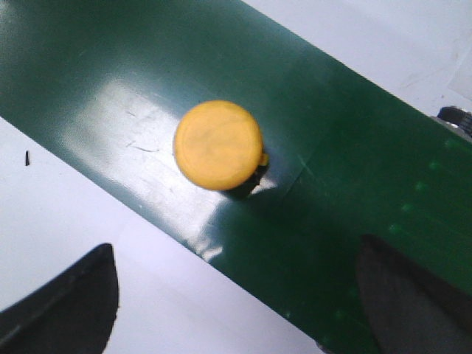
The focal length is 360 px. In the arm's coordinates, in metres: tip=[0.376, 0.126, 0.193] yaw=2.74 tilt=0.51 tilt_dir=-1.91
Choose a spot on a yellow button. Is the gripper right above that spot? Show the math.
Yellow button: pixel (218, 138)
Going straight down, the gripper lands at: (247, 246)
Offset right in the picture ≈ -0.008 m
Offset up in the picture ≈ 0.045 m
Picture right, in the arm's axes = (cos(yaw), sin(yaw)) = (cos(2.74), sin(2.74)) = (-0.920, 0.391)
Picture up, in the arm's axes = (-sin(yaw), cos(yaw)) = (-0.391, -0.920)
Move = offset right × picture right + offset up × picture up = -0.008 × (-0.920, 0.391) + 0.045 × (-0.391, -0.920) = (-0.010, -0.045) m
New position = tip + move = (0.376, 0.126) + (-0.010, -0.045) = (0.366, 0.081) m
Length of the move = √((-0.010)² + (-0.045)²) = 0.046 m
Lined up (within 0.02 m)? 0.046 ≥ 0.02, so no
